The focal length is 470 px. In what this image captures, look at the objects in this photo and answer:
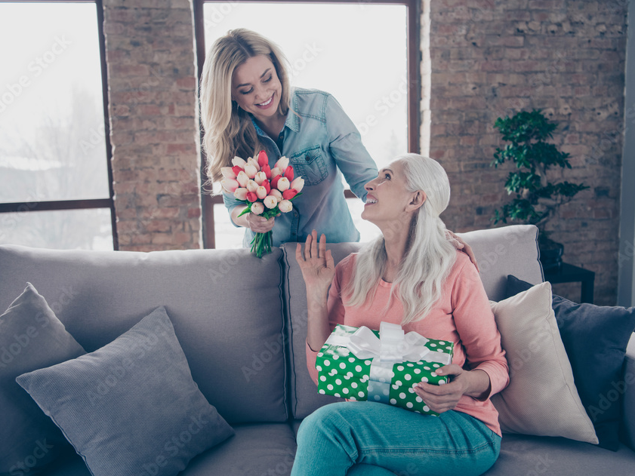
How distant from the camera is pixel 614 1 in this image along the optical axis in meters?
3.19

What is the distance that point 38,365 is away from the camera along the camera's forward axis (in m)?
1.24

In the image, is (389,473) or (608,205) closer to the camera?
(389,473)

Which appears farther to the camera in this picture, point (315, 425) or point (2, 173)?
point (2, 173)

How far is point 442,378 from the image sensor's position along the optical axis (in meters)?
1.13

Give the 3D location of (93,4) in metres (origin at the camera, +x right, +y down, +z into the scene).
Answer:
(-1.42, -1.48, 3.00)

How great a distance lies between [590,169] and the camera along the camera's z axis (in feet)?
10.9

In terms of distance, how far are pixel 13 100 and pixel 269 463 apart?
9.50ft

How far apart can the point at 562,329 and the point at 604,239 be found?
93.7 inches

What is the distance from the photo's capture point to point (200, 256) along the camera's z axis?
1.64 metres

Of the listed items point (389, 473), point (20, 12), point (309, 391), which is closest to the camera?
point (389, 473)

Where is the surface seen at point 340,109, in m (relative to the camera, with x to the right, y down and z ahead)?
(0.09, -0.50, 1.83)

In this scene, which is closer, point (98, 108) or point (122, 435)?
point (122, 435)

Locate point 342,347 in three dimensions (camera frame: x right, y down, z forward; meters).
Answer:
(0.07, 0.29, 1.23)

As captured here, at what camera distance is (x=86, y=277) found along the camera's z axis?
1543mm

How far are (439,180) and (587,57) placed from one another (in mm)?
2582

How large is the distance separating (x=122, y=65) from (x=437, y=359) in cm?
267

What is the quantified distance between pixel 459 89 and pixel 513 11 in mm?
622

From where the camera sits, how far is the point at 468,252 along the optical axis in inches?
55.8

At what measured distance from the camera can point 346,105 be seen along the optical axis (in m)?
3.30

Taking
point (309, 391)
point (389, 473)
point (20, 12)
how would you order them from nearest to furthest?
point (389, 473) < point (309, 391) < point (20, 12)

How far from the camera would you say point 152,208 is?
3.04 meters

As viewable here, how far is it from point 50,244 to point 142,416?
2349mm
